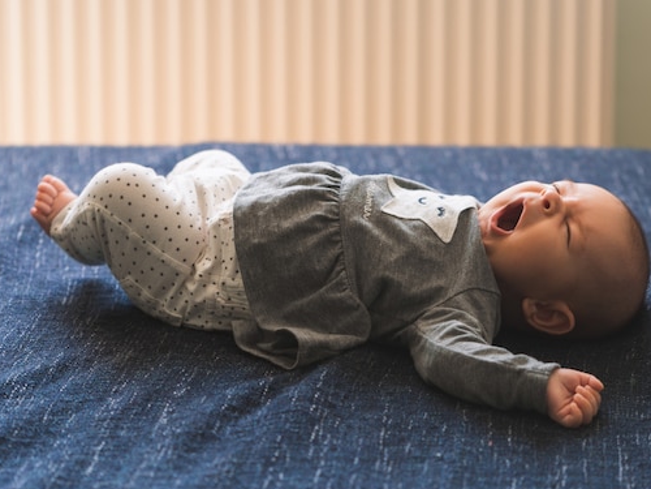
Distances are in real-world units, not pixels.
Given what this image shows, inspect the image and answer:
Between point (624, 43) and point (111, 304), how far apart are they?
159cm

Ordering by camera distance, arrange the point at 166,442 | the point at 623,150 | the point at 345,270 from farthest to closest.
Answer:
the point at 623,150 > the point at 345,270 > the point at 166,442

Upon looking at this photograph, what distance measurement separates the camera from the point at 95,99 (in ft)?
8.24

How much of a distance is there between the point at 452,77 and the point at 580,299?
1.30 metres

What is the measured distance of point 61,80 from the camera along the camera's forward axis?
8.21 ft

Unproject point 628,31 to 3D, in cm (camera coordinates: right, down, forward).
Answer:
(68, -48, 253)

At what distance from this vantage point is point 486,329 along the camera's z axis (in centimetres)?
123

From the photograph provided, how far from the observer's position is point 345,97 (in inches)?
99.1

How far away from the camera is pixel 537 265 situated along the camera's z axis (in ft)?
4.15

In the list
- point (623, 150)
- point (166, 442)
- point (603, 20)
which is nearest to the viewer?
point (166, 442)

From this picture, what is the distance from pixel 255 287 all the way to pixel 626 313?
420mm

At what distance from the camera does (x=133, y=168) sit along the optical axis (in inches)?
52.3

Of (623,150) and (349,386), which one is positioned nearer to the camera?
(349,386)

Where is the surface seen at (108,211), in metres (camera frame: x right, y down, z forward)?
(-0.25, -0.04, 1.31)

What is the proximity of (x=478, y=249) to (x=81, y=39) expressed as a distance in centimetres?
145

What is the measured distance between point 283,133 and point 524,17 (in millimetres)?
580

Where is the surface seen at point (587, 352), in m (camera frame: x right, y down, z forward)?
(0.29, 0.12, 1.26)

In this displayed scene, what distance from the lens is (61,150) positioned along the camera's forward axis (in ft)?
6.07

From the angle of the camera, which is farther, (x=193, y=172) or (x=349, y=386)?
(x=193, y=172)

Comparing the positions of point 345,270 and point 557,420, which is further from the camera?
point 345,270

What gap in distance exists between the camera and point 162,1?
2.45 meters

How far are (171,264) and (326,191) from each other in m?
0.20

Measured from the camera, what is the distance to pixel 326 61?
2.48 meters
